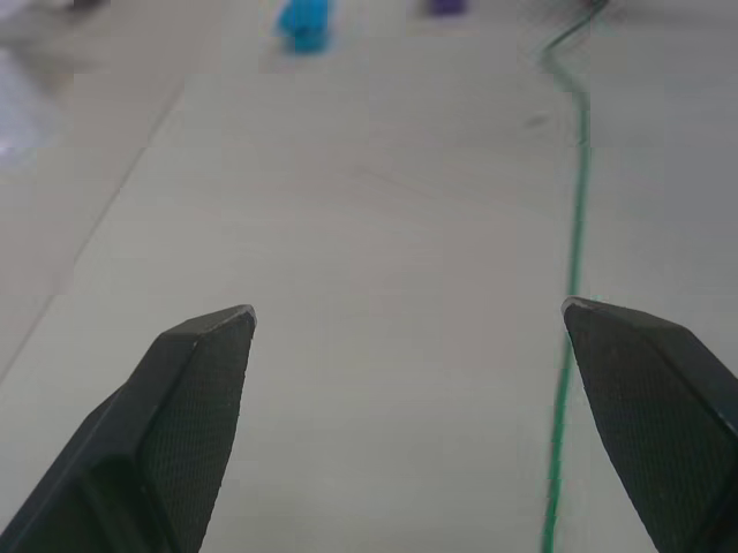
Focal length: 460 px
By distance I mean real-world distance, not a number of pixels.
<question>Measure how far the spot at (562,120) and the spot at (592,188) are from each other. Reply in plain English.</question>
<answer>They're about 48 mm apart.</answer>
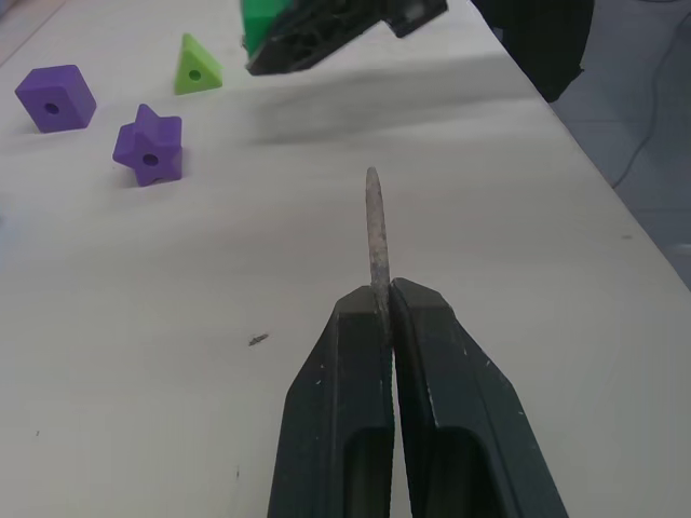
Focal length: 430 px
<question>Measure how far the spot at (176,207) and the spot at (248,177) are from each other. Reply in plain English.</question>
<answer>They're about 39 mm apart.</answer>
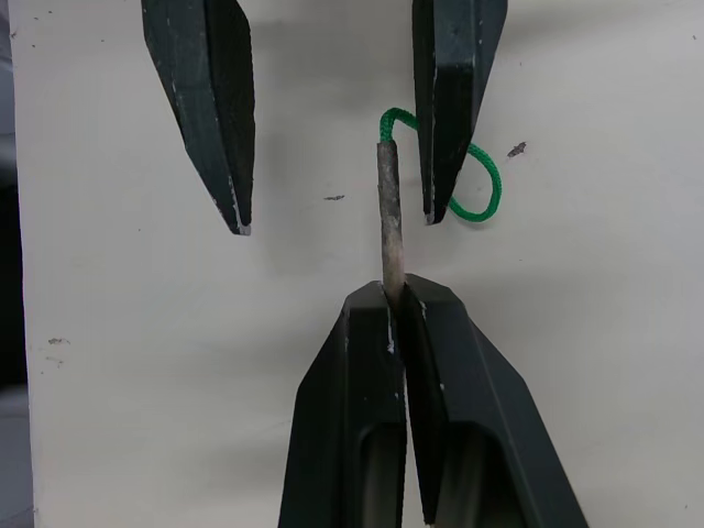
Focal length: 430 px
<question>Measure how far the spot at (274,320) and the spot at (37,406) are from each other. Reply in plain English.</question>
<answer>They're about 74 mm apart.</answer>
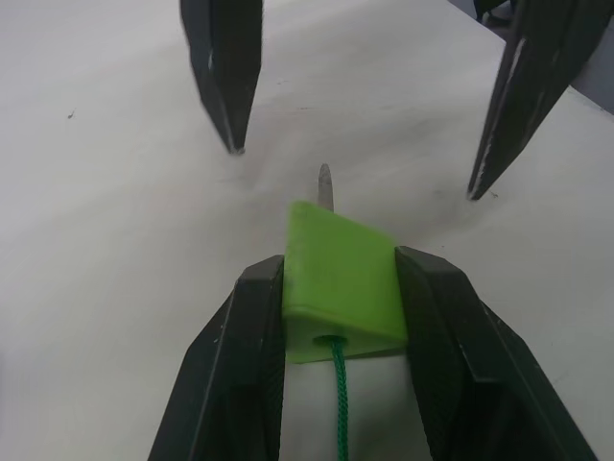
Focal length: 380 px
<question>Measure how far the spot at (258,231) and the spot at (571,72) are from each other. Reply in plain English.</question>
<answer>They're about 88 mm apart.</answer>
